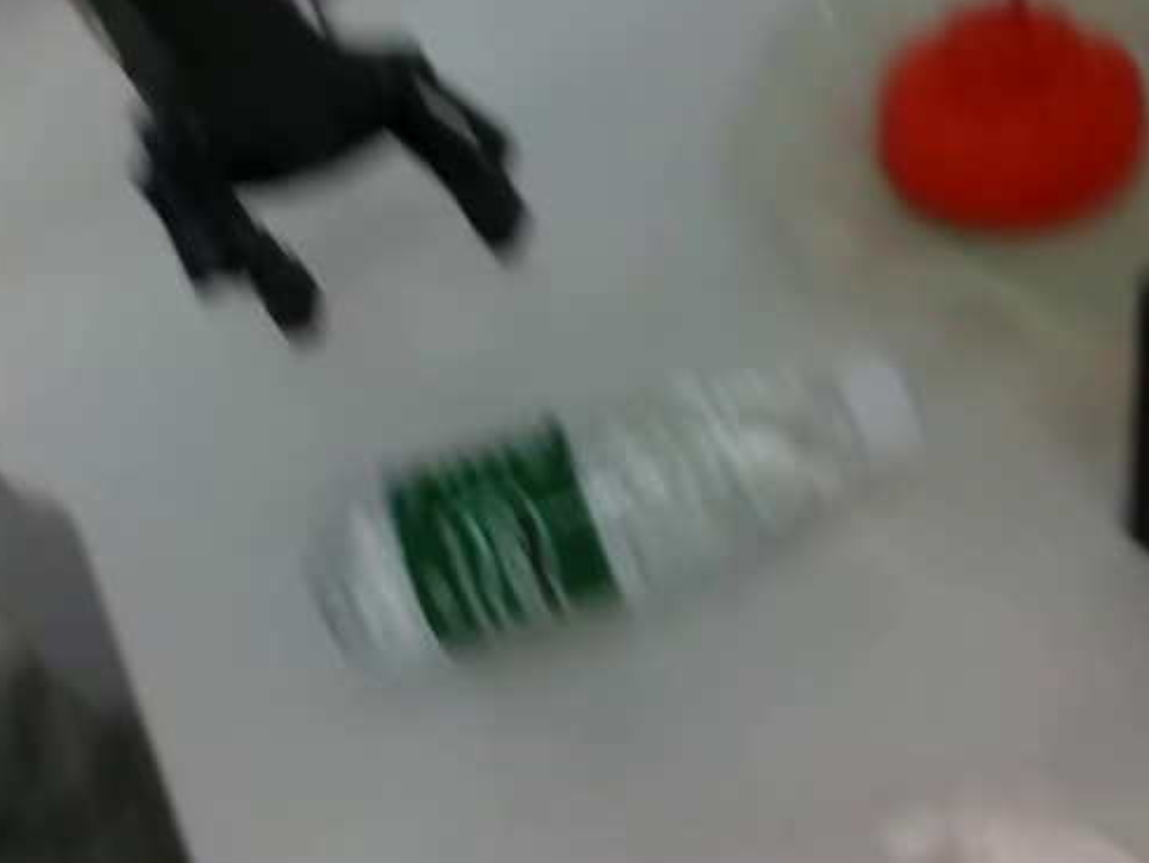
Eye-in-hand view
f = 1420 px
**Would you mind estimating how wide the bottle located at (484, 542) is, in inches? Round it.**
2 in wide.

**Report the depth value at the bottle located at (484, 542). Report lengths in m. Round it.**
Depth: 0.40 m.

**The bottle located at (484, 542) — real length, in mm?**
I'd put the bottle located at (484, 542) at 184 mm.

